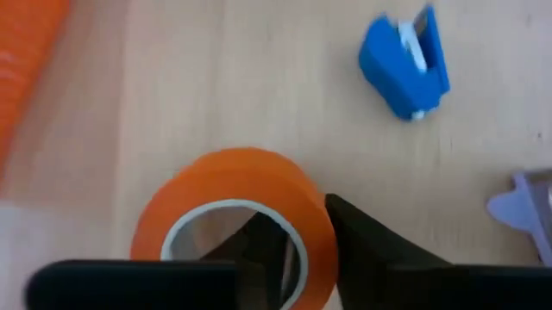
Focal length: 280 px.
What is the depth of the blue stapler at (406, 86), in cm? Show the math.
Actual span: about 3.6 cm
Opposite edges: (394, 25), (414, 120)
Apparent span = sqrt((414 - 394)^2 + (120 - 25)^2) = 97 px
Distance from the camera = focal length * actual span / apparent span = 280 * 3.6 / 97 = 10.4 cm
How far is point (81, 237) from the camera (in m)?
0.126
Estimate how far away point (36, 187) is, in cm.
13.0
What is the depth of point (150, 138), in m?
0.125
